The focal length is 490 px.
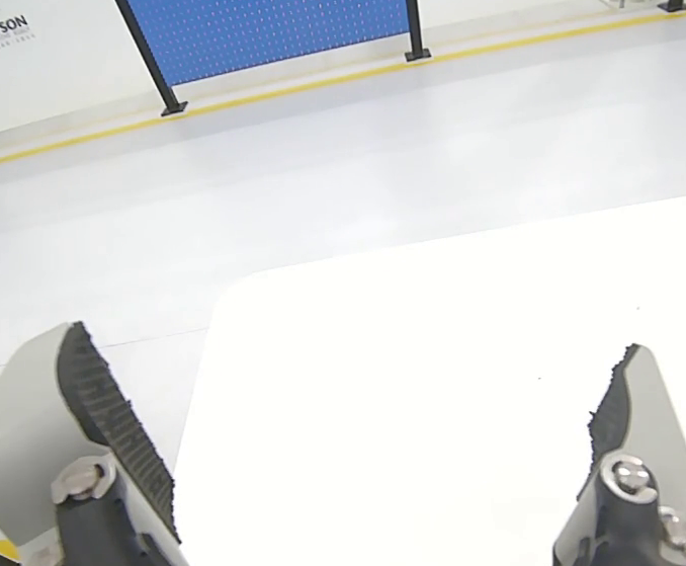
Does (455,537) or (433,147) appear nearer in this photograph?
(455,537)

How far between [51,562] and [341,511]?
0.265 m

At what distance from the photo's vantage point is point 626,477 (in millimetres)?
81

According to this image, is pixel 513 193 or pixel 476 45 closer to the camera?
pixel 513 193

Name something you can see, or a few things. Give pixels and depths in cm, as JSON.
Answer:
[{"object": "table", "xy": [661, 269], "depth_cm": 40.3}]

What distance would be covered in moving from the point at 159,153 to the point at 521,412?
2649 mm

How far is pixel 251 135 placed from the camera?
8.358ft

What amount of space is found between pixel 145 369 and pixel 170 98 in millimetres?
1922

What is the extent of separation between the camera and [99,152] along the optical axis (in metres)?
2.863

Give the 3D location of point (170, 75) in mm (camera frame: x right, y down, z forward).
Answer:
(-959, -1152, 2859)

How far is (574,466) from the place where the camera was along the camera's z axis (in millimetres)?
298

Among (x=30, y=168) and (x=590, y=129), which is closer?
(x=590, y=129)

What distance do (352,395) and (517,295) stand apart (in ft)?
0.559

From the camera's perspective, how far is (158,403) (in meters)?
1.422

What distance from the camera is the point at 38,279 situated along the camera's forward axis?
6.680 feet

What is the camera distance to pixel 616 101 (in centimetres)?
202.6

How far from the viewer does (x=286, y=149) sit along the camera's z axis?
7.719 feet

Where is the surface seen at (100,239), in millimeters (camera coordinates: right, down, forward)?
(-1029, -182, 2144)
